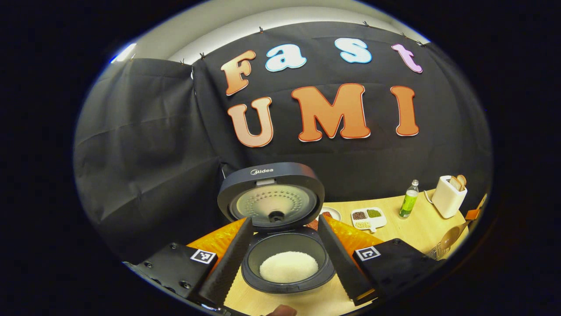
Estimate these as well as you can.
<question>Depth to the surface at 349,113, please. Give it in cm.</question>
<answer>About 56.5 cm from the camera.</answer>
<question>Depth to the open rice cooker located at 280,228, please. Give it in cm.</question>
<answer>About 35.6 cm from the camera.</answer>
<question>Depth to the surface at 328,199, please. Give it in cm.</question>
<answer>About 74.8 cm from the camera.</answer>
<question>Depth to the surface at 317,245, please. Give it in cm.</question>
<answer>About 30.8 cm from the camera.</answer>
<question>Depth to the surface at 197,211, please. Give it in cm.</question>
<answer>About 73.2 cm from the camera.</answer>
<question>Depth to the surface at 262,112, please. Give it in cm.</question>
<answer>About 73.8 cm from the camera.</answer>
